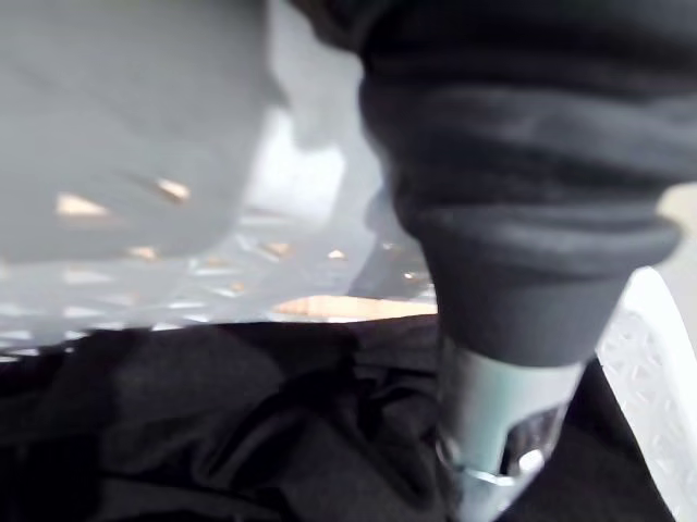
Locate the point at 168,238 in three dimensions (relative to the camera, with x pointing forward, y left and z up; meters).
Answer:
(0.061, 0.035, 0.006)

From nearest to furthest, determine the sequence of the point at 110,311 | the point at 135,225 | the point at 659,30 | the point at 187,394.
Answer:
the point at 659,30
the point at 135,225
the point at 110,311
the point at 187,394

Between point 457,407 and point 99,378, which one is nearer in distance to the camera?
point 457,407

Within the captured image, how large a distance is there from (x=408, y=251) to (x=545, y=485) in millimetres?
97

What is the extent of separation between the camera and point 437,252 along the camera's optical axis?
0.177ft

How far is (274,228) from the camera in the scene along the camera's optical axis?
2.48 inches

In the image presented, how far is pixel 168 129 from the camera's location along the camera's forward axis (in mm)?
47

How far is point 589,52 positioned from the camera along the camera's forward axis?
0.033 meters

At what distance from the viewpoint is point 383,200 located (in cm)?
6.3

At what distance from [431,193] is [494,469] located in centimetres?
6.4

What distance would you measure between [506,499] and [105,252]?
10.3 cm

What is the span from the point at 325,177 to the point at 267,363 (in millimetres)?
73

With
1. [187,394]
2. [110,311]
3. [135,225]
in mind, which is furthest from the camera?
[187,394]

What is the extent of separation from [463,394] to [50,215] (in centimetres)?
8.1

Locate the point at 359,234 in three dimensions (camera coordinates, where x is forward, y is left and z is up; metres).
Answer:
(0.071, -0.001, 0.008)

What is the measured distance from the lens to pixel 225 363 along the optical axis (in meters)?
0.104

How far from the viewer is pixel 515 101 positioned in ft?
0.123

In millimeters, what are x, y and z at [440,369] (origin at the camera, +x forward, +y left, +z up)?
(73, -19, -22)

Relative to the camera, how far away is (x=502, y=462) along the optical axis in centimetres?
7.2

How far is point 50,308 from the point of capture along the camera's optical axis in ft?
0.240

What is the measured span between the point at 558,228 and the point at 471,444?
52mm

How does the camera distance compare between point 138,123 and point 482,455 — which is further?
point 482,455

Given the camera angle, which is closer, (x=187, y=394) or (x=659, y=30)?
(x=659, y=30)
